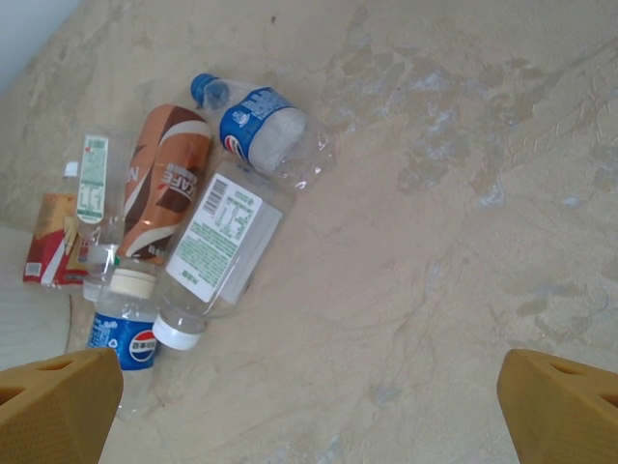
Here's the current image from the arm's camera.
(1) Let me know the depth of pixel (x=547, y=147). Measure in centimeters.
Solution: roughly 25.7cm
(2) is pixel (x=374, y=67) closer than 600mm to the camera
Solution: yes
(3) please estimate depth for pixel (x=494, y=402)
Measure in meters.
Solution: roughly 0.248m
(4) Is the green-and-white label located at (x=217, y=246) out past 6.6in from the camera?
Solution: yes
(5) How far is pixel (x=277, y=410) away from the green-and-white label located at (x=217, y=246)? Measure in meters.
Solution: roughly 0.140m
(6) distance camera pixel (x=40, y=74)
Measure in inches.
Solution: roughly 19.8in
